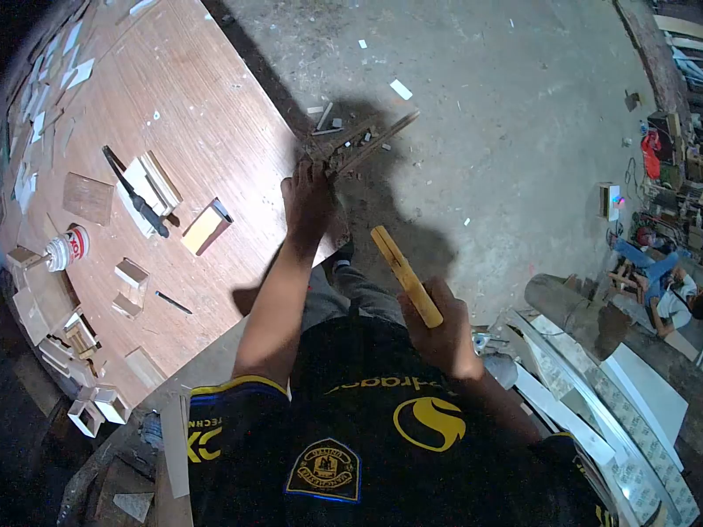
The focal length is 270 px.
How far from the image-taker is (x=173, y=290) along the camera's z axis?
513mm

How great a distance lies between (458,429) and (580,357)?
7.341ft

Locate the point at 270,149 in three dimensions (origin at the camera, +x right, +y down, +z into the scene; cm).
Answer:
(-15.2, -20.9, 45.1)

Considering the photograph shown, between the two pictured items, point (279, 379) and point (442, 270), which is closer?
point (279, 379)

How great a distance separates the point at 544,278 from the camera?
1565 mm

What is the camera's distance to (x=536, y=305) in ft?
4.99

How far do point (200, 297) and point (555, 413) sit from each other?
226.9cm

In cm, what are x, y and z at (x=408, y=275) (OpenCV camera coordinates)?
(6.5, 1.3, 30.5)

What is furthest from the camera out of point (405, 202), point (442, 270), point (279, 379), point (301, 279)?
point (442, 270)

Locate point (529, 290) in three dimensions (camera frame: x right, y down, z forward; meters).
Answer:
(1.224, 0.182, 1.576)

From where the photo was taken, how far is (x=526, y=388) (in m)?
1.60

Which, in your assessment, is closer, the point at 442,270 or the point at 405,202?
the point at 405,202

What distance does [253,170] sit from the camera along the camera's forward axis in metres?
0.46

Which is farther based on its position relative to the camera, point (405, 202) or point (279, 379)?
point (405, 202)

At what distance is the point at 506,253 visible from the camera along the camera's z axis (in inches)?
58.91

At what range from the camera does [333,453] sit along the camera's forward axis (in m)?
0.20

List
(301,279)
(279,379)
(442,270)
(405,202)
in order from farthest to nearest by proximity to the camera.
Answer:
(442,270) > (405,202) > (301,279) > (279,379)

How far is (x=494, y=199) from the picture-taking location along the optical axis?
4.472 feet

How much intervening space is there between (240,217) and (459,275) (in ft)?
4.28

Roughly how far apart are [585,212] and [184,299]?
2599 millimetres

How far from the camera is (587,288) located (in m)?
1.72

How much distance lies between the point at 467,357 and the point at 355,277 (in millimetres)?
915

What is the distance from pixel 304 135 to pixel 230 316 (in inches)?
34.87
